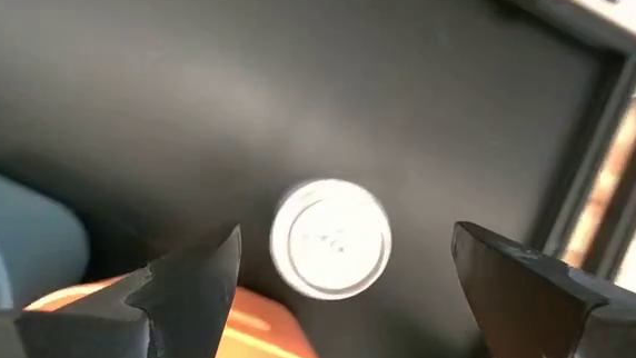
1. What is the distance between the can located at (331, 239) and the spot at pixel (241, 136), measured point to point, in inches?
6.0 inches
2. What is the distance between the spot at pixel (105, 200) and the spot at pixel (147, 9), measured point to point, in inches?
6.4 inches
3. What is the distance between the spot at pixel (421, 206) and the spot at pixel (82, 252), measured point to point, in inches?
10.8 inches
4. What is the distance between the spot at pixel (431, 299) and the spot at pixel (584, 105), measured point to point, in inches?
9.1 inches
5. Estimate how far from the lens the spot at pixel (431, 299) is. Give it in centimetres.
32.4 centimetres
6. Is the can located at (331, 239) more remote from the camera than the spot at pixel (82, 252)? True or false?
false
